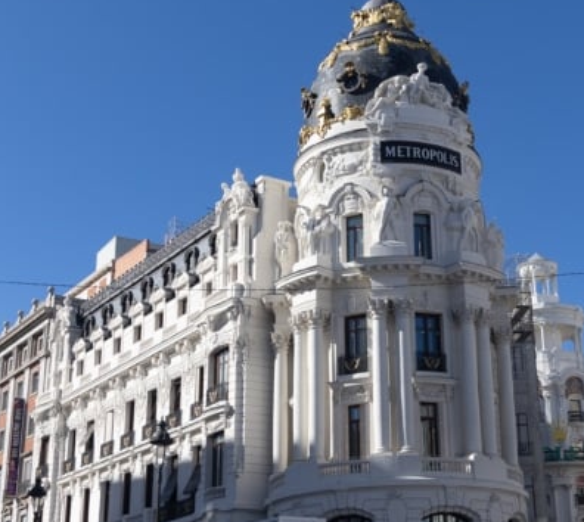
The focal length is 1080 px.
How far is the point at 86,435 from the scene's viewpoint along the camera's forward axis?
63.0m

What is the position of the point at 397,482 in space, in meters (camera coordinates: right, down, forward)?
(4.21, 8.85, 42.87)

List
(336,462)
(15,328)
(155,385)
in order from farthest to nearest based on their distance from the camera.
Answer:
(15,328)
(155,385)
(336,462)

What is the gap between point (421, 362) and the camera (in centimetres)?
4607

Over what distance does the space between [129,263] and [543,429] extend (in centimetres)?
3282

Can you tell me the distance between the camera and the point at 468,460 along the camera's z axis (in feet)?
144

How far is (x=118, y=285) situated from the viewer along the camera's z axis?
6458 cm

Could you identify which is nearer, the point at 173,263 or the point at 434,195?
the point at 434,195

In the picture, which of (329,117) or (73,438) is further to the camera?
(73,438)

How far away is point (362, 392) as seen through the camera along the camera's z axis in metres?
45.9

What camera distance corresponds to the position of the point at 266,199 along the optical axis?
172ft

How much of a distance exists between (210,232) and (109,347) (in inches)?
495

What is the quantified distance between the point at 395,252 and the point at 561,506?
37.0 meters

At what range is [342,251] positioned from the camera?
48.0m

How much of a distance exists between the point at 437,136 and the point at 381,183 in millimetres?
3984

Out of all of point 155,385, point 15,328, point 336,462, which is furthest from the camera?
point 15,328

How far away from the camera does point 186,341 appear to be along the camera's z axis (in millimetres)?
54004

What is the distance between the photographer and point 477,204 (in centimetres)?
4909

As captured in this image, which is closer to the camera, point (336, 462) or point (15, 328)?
point (336, 462)

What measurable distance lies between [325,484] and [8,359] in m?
40.0

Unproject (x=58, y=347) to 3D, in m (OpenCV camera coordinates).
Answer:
(-14.87, 5.50, 68.69)

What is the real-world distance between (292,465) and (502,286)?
42.0 feet

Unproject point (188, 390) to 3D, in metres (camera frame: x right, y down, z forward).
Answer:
(-5.19, 6.45, 53.82)
